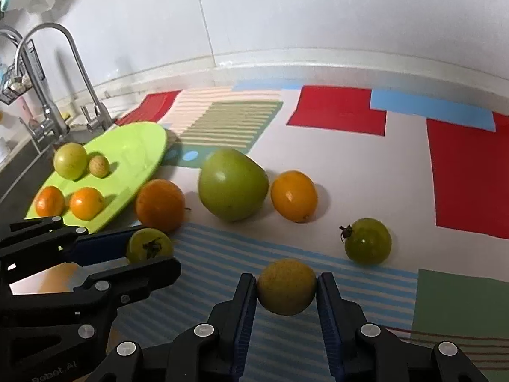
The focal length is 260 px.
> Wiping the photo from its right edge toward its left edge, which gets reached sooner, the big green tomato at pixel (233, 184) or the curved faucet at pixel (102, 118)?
the big green tomato
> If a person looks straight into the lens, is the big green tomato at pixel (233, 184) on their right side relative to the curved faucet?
no
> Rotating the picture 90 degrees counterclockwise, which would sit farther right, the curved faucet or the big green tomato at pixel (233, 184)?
the big green tomato
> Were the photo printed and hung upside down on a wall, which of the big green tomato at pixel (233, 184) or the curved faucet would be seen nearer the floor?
the curved faucet
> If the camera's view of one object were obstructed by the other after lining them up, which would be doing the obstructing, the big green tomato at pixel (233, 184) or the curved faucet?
the big green tomato
